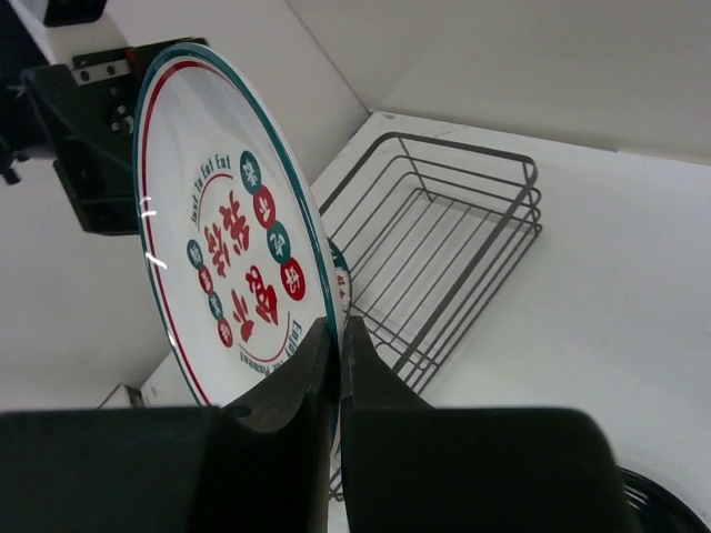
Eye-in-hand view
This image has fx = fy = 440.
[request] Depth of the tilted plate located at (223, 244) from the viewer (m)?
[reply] It's about 0.220 m away.
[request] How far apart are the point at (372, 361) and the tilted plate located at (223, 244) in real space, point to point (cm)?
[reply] approx 14.2 cm
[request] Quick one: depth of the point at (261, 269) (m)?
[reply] 0.200 m from the camera.
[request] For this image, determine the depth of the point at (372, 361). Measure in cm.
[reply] Depth: 10.2 cm.
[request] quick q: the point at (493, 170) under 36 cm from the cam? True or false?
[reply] false
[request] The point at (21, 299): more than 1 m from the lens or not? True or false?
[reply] false
